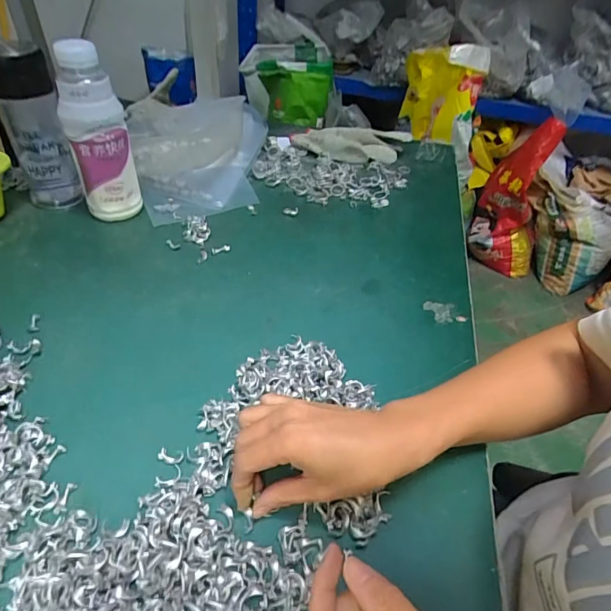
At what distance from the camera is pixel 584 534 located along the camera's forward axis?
216 millimetres

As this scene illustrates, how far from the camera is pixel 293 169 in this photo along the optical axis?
697 mm

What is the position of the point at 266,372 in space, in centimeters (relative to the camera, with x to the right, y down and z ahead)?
(-3.5, 5.9, 37.7)

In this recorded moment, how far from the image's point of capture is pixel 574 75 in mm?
1542

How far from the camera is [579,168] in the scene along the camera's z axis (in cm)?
181.9

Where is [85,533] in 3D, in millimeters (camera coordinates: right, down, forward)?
(-144, 150, 279)

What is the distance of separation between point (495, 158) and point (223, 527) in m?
1.90

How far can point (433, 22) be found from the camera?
1.53 meters

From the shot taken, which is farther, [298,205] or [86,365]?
[298,205]

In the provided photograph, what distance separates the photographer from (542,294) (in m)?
1.75

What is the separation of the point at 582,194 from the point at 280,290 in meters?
1.63

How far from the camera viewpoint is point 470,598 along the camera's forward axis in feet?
0.87

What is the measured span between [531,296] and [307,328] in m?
1.60

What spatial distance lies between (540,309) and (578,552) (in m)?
1.60

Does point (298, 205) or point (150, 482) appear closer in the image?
point (150, 482)

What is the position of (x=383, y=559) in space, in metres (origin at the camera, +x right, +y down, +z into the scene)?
(0.051, 0.167, 0.280)

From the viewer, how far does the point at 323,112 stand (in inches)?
64.76

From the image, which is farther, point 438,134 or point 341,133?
point 438,134

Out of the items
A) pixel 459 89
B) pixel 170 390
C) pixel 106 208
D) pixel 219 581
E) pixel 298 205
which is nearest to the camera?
pixel 219 581

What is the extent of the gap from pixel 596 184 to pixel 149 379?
1903 mm

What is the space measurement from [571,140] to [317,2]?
1241mm

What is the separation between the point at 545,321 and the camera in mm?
1598

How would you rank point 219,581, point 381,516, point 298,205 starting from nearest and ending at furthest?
point 219,581
point 381,516
point 298,205
